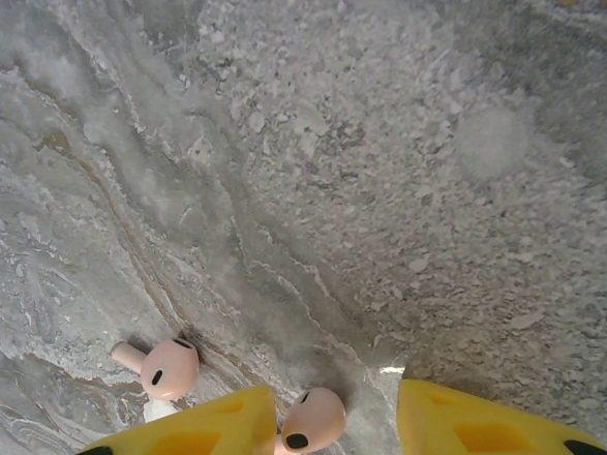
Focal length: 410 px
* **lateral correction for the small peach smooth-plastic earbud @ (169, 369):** 0.05 metres to the left.
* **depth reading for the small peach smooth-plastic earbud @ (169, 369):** 0.11 metres.
